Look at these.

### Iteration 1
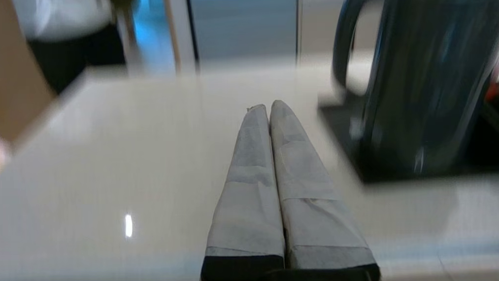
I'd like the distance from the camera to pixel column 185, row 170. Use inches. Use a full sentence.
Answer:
As far as I can tell, pixel column 185, row 170 is 19.3 in from the camera.
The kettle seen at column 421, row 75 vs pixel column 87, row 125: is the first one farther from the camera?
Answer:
No.
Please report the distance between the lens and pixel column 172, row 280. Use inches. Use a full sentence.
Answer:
The camera is separated from pixel column 172, row 280 by 14.5 in.
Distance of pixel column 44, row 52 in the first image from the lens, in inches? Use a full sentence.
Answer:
The distance from the camera to pixel column 44, row 52 in the first image comes out to 57.1 in.
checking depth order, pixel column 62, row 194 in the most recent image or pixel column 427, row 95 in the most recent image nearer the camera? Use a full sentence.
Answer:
Between pixel column 62, row 194 in the most recent image and pixel column 427, row 95 in the most recent image, the lens is nearest to pixel column 427, row 95 in the most recent image.

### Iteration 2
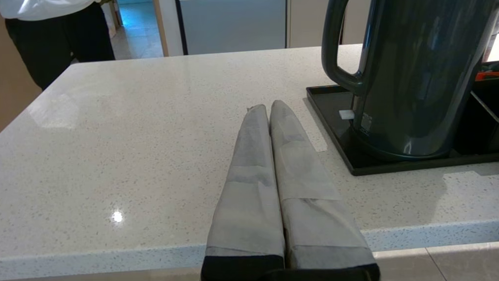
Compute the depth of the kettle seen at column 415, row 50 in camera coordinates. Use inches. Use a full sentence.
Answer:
The picture puts the kettle seen at column 415, row 50 at a depth of 14.3 in.
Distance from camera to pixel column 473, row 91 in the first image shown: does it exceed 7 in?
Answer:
Yes.

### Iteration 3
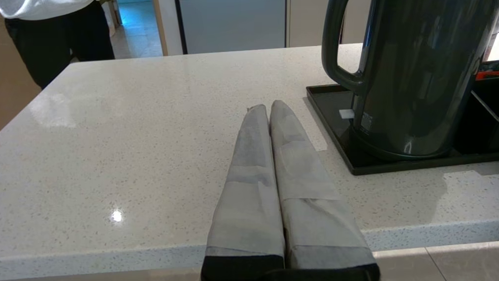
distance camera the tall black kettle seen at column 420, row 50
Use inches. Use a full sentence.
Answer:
The depth of the tall black kettle seen at column 420, row 50 is 14.2 in.
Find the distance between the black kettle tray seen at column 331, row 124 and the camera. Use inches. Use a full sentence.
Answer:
Measured from the camera, the black kettle tray seen at column 331, row 124 is 20.6 in away.
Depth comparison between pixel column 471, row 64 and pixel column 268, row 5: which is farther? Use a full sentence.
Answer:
Of pixel column 471, row 64 and pixel column 268, row 5, the camera is farther from pixel column 268, row 5.
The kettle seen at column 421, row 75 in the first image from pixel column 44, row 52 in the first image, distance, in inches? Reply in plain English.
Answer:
Straight-line distance, the kettle seen at column 421, row 75 in the first image to pixel column 44, row 52 in the first image: 63.4 in.
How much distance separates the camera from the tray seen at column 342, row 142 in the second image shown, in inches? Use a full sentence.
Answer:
Looking through the camera, the tray seen at column 342, row 142 in the second image shown is about 19.0 in away.
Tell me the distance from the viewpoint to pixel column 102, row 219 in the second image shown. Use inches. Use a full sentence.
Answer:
Seen from the camera, pixel column 102, row 219 in the second image shown lies at a depth of 15.1 in.
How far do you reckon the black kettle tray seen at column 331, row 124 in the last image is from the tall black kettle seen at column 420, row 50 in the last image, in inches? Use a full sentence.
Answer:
Going straight from the black kettle tray seen at column 331, row 124 in the last image to the tall black kettle seen at column 420, row 50 in the last image covers 7.4 in.
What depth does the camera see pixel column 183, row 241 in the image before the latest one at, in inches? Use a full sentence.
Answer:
Measured from the camera, pixel column 183, row 241 in the image before the latest one is 13.9 in away.
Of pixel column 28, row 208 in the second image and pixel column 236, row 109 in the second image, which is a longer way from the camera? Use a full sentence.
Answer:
Checking pixel column 28, row 208 in the second image against pixel column 236, row 109 in the second image, the farther from the camera turns out to be pixel column 236, row 109 in the second image.
